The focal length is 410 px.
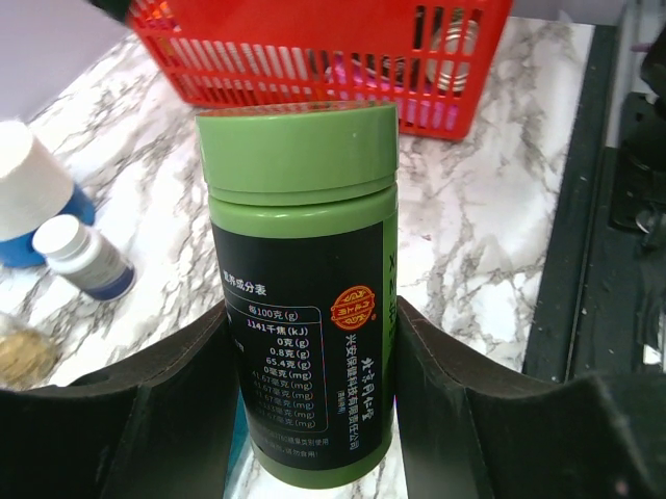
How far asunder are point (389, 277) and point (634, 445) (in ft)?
0.243

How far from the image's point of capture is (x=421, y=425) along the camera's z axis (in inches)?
3.58

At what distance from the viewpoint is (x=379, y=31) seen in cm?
36.6

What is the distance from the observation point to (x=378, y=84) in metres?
0.418

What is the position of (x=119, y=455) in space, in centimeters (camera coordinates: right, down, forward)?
(-3.3, 3.0, 6.1)

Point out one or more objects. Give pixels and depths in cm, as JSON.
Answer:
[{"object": "green pill bottle", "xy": [297, 303], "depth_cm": 9.5}]

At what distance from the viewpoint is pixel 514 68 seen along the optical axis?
52.6 cm

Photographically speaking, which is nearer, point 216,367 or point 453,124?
point 216,367

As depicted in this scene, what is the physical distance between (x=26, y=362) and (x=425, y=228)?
1.248 ft

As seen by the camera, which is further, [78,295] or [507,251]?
[78,295]

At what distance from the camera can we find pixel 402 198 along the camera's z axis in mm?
432

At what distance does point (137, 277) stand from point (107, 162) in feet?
0.637

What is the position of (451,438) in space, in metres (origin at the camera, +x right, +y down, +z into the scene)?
(0.020, 0.031, 0.069)

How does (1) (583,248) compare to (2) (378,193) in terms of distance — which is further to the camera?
(1) (583,248)

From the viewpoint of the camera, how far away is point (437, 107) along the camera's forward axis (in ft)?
1.403

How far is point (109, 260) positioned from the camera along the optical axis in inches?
14.76

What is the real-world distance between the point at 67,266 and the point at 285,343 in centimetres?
33.2

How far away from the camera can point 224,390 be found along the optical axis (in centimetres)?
11.3
